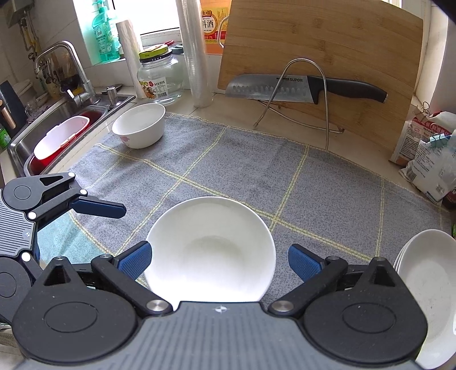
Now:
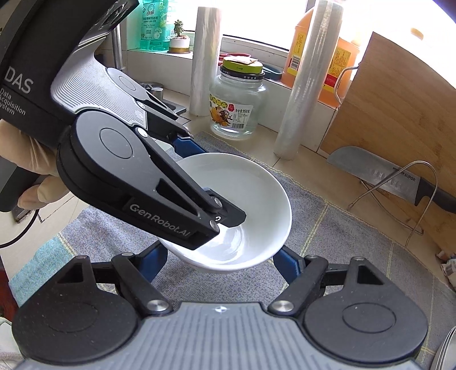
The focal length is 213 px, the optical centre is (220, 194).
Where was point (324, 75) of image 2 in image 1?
[198, 34]
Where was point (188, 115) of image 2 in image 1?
[137, 100]
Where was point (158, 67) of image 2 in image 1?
[116, 72]
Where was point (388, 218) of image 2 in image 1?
[307, 129]
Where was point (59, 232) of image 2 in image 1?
hidden
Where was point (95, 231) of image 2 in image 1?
hidden
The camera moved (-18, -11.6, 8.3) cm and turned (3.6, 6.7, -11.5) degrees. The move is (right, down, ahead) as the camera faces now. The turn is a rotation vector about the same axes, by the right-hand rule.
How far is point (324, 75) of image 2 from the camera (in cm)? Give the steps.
In image 1: (198, 34)
Lens distortion: too large to triangulate
Depth ≈ 26.2 cm
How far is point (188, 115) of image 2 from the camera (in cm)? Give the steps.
In image 1: (137, 100)
Lens distortion: too large to triangulate
Depth ≈ 45.3 cm
